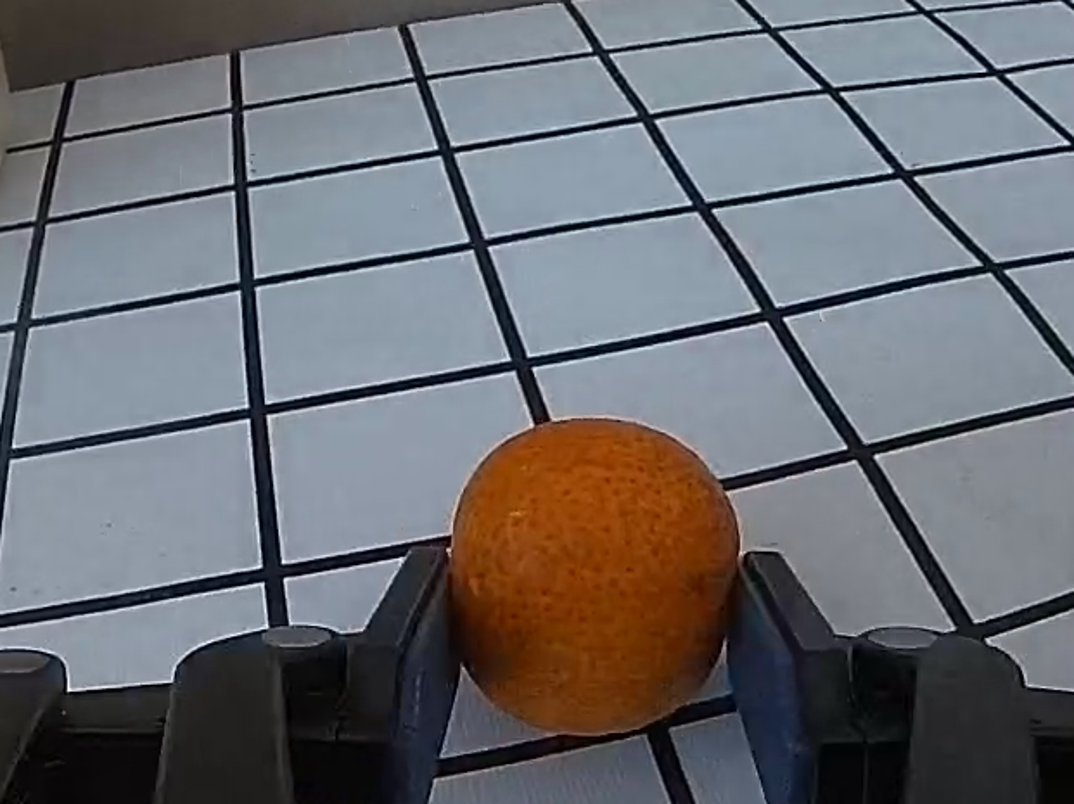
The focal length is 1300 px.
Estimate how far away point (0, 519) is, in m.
0.197
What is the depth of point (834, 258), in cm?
25.5
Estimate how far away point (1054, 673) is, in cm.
16.8
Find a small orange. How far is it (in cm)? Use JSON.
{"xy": [594, 555], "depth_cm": 13.6}
